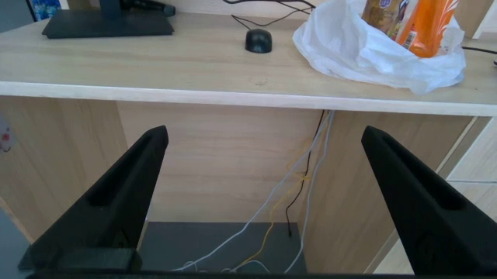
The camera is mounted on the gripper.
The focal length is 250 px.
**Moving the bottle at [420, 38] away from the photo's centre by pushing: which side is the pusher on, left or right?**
Left

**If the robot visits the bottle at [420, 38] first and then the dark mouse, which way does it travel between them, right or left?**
Left

